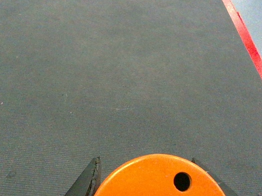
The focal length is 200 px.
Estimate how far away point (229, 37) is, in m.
0.48
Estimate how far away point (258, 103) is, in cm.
34.6
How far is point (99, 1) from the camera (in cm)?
52.3
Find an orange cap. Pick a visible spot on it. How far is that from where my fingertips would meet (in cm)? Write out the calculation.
Where the fingertips would meet: at (140, 155), depth ≈ 10.1 cm
Orange cap: at (159, 193), depth ≈ 6.4 cm
Forward = object depth - fingertip depth = 6.4 - 10.1 = -3.7 cm
Right of the fingertips ≈ 0.3 cm
Down from the fingertips ≈ 0.4 cm
Distance = √(forward² + right² + down²) = √((-3.7)² + 0.3² + 0.4²) = 3.7 cm
